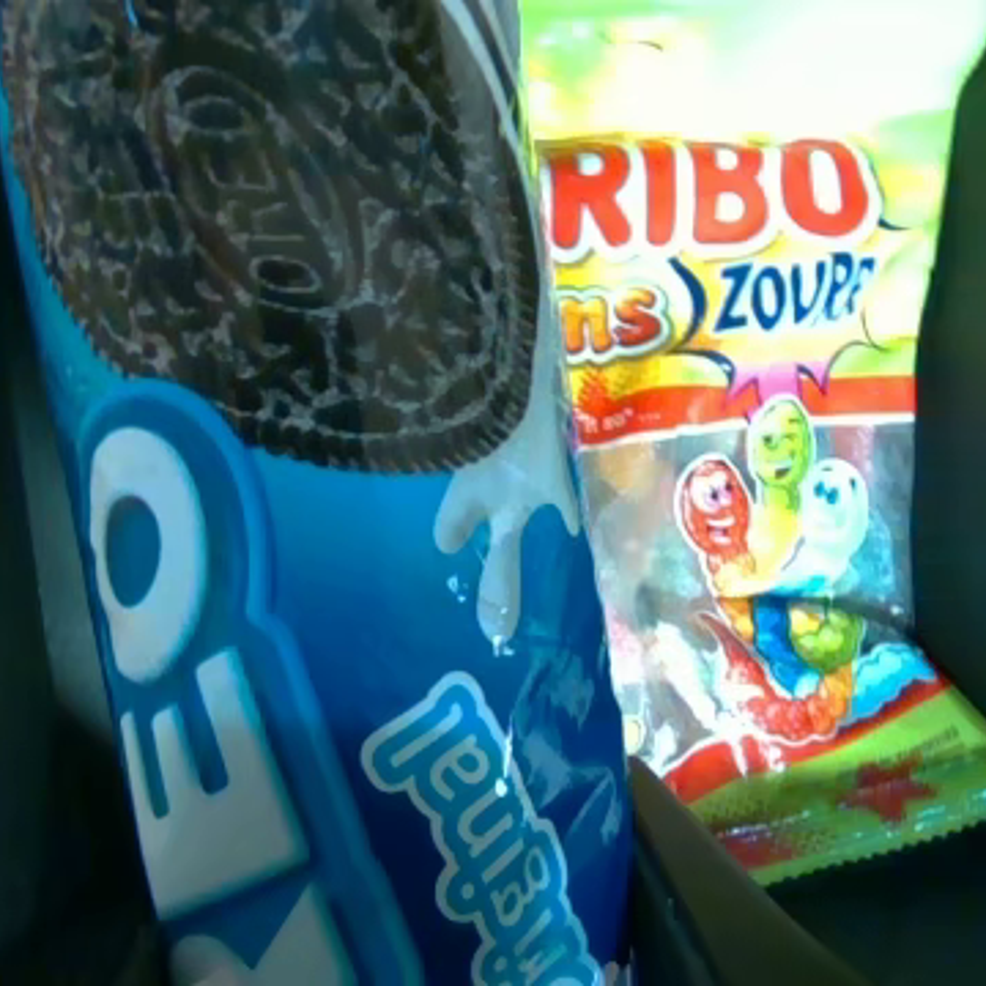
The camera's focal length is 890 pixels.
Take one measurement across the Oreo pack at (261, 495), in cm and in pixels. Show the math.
Real size ~ 3.8 cm
Edges: (77, 524), (567, 449)
Apparent size = sqrt((567 - 77)**2 + (524 - 449)**2) = 496 px
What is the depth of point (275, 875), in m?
0.06
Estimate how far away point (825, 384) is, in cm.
18.3
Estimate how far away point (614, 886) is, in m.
0.07
